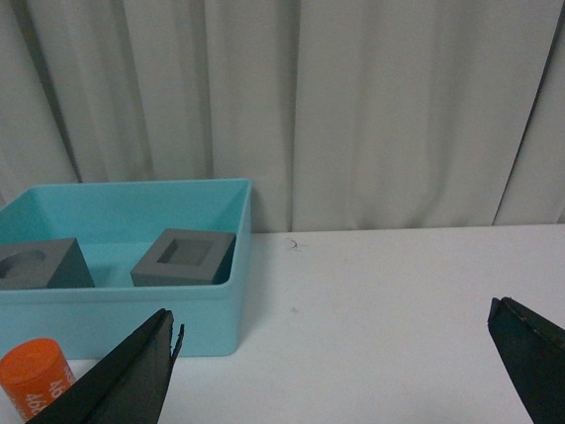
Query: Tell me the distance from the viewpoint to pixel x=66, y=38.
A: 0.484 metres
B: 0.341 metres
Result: A
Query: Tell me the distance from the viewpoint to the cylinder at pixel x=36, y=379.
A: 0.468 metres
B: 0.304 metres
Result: B
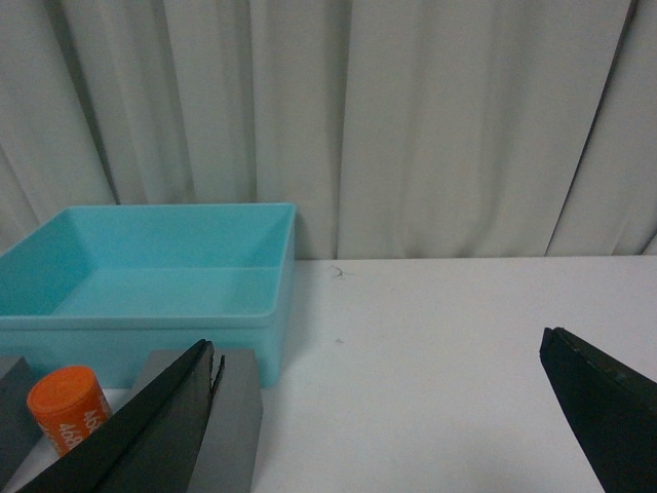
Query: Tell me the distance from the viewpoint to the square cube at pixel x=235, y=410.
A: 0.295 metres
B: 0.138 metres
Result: A
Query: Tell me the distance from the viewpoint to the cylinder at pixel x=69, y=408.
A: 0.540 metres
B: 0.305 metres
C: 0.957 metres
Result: B
